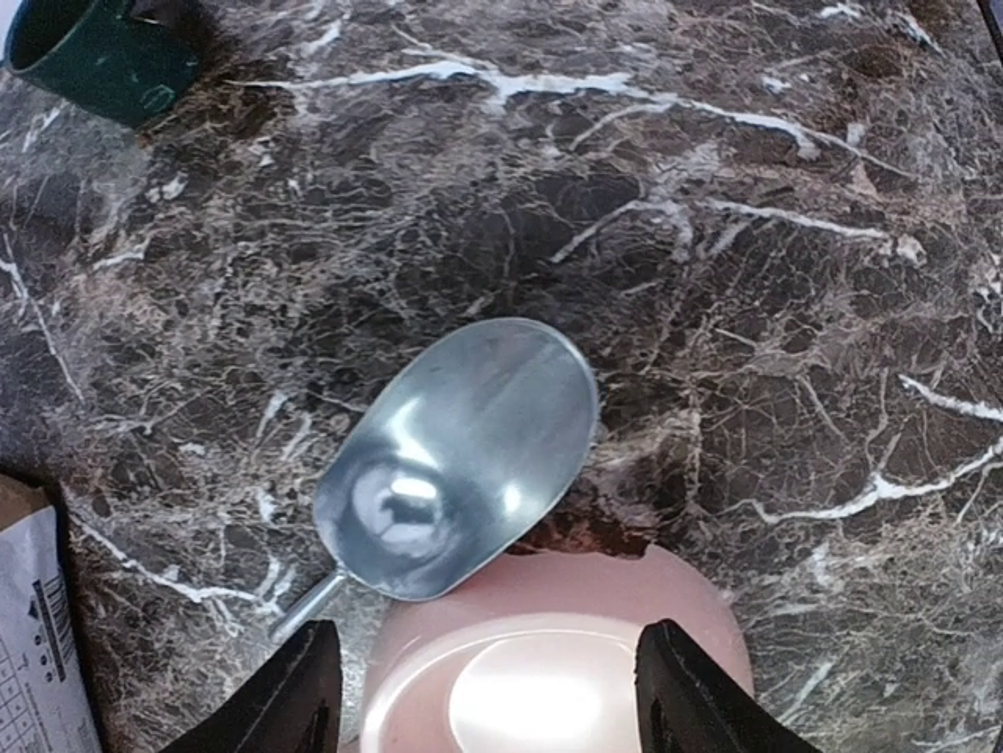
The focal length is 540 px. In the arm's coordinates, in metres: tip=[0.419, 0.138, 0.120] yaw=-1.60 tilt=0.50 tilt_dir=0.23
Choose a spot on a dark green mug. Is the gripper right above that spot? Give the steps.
Dark green mug: at (119, 63)
Going straight down, the gripper lands at: (528, 522)
Offset right in the image ≈ -0.180 m
Offset up in the image ≈ 0.201 m
Image right, in the arm's axes = (cos(yaw), sin(yaw)) = (cos(-1.60), sin(-1.60)) = (-0.029, -1.000)
Image up, in the arm's axes = (-sin(yaw), cos(yaw)) = (1.000, -0.029)
Move = offset right × image right + offset up × image up = -0.180 × (-0.029, -1.000) + 0.201 × (1.000, -0.029) = (0.206, 0.174) m
New position = tip + move = (0.419, 0.138) + (0.206, 0.174) = (0.625, 0.312) m
Length of the move = √(0.206² + 0.174²) = 0.270 m
Lined up (within 0.02 m)? 0.270 ≥ 0.02, so no
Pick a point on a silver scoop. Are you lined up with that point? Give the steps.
Silver scoop: at (472, 446)
Going straight down, the gripper lands at: (528, 522)
Offset right in the image ≈ -0.012 m
Offset up in the image ≈ 0.035 m
Image right, in the arm's axes = (cos(yaw), sin(yaw)) = (cos(-1.60), sin(-1.60)) = (-0.029, -1.000)
Image up, in the arm's axes = (-sin(yaw), cos(yaw)) = (1.000, -0.029)
Move = offset right × image right + offset up × image up = -0.012 × (-0.029, -1.000) + 0.035 × (1.000, -0.029) = (0.035, 0.011) m
New position = tip + move = (0.419, 0.138) + (0.035, 0.011) = (0.454, 0.149) m
Length of the move = √(0.035² + 0.011²) = 0.037 m
Lined up (within 0.02 m)? 0.037 ≥ 0.02, so no
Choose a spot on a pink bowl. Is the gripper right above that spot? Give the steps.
Pink bowl: at (517, 662)
Going straight down, the gripper lands at: (528, 522)
Offset right in the image ≈ -0.003 m
Offset up in the image ≈ -0.060 m
Image right, in the arm's axes = (cos(yaw), sin(yaw)) = (cos(-1.60), sin(-1.60)) = (-0.029, -1.000)
Image up, in the arm's axes = (-sin(yaw), cos(yaw)) = (1.000, -0.029)
Move = offset right × image right + offset up × image up = -0.003 × (-0.029, -1.000) + (-0.060) × (1.000, -0.029) = (-0.060, 0.005) m
New position = tip + move = (0.419, 0.138) + (-0.060, 0.005) = (0.359, 0.143) m
Length of the move = √((-0.060)² + 0.005²) = 0.060 m
Lined up (within 0.02 m)? 0.060 ≥ 0.02, so no
